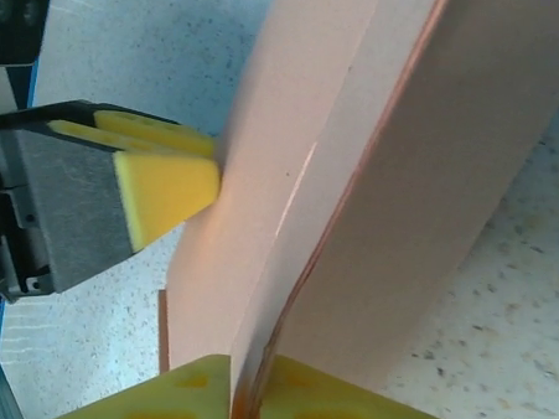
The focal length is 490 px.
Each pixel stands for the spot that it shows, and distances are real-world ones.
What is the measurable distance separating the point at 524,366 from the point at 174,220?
0.113 meters

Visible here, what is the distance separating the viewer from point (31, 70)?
661mm

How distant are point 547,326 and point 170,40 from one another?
0.890 feet

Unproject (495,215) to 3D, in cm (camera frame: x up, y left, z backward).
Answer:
(-0.2, -6.2, -14.6)

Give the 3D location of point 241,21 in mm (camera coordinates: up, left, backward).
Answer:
(99, 20, -254)

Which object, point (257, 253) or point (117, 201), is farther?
point (117, 201)

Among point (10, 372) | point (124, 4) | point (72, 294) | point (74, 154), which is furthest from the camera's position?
point (10, 372)

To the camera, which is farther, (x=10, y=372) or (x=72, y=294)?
(x=10, y=372)

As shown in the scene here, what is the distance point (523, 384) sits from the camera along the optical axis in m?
0.136

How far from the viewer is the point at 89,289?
38.5 cm

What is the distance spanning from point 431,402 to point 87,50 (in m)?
0.430

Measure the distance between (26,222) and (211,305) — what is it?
0.232 feet

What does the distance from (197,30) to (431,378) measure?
23.0 centimetres

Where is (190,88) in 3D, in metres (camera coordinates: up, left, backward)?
(0.073, 0.054, -0.290)

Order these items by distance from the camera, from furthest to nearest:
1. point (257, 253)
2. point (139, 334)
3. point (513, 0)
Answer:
point (139, 334) > point (257, 253) > point (513, 0)

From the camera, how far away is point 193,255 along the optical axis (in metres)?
0.199

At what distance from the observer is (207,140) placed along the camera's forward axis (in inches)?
7.96

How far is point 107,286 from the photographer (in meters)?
0.356

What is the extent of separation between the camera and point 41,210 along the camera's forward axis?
157 millimetres

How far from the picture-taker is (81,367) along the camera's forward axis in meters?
0.383

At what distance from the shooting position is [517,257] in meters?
0.140

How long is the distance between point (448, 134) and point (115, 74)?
34.3 cm

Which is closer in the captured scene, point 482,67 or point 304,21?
point 482,67
